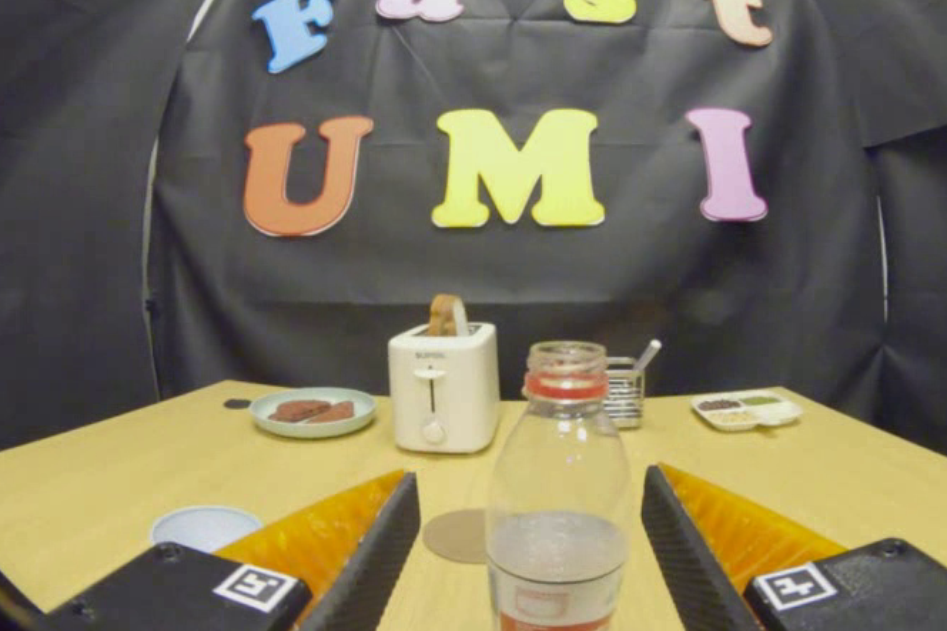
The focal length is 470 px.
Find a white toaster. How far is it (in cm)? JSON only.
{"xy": [444, 367], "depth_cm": 52.6}
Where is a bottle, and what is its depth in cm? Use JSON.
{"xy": [558, 607], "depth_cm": 13.2}
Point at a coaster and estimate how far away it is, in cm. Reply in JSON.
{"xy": [457, 528], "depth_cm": 35.8}
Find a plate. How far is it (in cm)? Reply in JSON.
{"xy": [330, 396], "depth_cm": 70.1}
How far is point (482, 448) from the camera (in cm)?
54.8
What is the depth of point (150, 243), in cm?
88.2
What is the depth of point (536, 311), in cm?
88.1
